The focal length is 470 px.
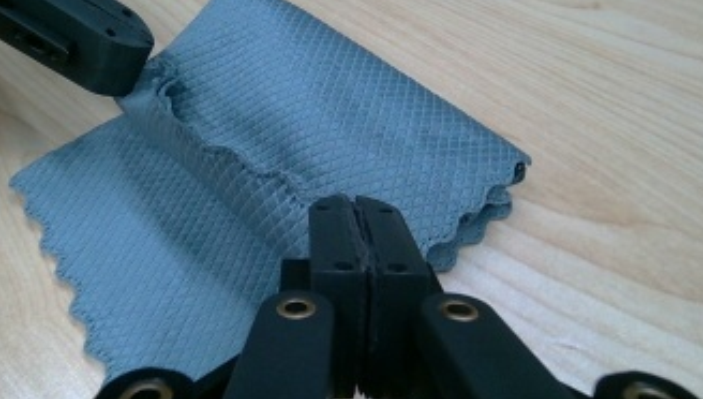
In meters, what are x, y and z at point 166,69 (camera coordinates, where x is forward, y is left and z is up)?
(0.146, 0.059, 0.041)

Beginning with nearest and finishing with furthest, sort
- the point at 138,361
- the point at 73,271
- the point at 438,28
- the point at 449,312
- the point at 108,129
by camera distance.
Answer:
the point at 449,312 < the point at 138,361 < the point at 73,271 < the point at 108,129 < the point at 438,28

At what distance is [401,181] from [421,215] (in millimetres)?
11

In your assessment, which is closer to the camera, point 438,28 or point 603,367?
point 603,367

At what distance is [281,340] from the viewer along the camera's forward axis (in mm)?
61

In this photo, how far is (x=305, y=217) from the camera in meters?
0.107

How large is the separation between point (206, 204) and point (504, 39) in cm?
14.6

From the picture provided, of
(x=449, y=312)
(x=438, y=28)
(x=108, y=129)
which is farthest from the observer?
(x=438, y=28)

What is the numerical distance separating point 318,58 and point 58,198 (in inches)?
3.84

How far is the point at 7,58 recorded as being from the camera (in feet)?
0.640

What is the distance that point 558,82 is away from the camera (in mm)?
191

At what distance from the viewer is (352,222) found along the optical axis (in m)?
0.092

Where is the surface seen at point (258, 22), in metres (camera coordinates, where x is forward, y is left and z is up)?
(0.165, 0.033, 0.062)

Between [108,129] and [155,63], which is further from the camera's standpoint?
[108,129]

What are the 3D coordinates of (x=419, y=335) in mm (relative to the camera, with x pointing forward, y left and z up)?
(71, -10, -21)

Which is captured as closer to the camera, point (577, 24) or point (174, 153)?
point (174, 153)

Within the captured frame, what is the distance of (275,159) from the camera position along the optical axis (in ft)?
0.419

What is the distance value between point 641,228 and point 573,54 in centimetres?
8.5

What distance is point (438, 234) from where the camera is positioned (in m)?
0.118

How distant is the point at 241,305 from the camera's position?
0.383 ft

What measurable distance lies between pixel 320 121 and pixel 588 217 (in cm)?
9.0

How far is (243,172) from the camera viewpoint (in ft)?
0.378

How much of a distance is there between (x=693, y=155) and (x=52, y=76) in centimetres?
24.7
